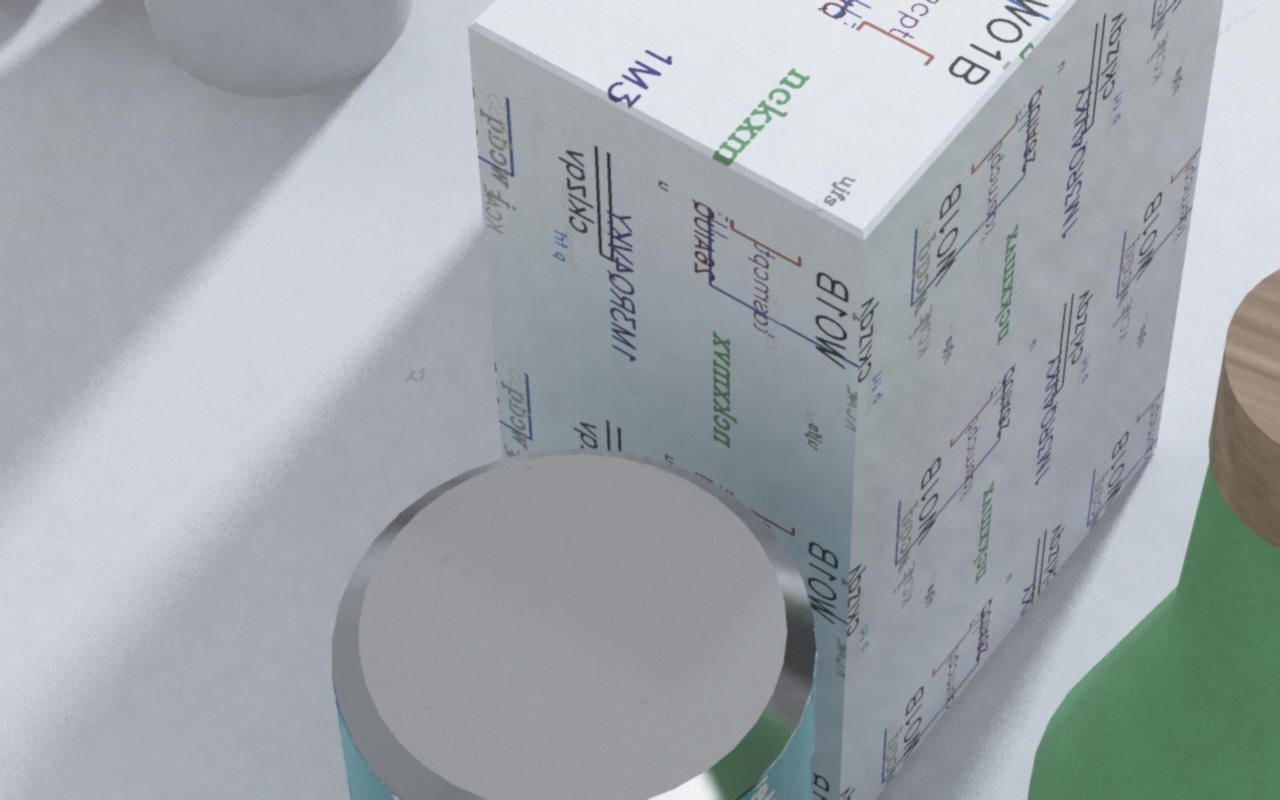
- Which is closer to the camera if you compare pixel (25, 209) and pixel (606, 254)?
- Looks like pixel (606, 254).
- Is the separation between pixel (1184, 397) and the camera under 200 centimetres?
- Yes.
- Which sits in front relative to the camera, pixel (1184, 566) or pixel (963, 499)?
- Pixel (1184, 566), by the look of it.
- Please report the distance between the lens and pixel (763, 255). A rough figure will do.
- It's 53 centimetres away.
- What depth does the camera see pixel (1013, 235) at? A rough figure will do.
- Roughly 56 centimetres.
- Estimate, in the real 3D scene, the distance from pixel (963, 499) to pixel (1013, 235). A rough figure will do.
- Best guess: 6 centimetres.
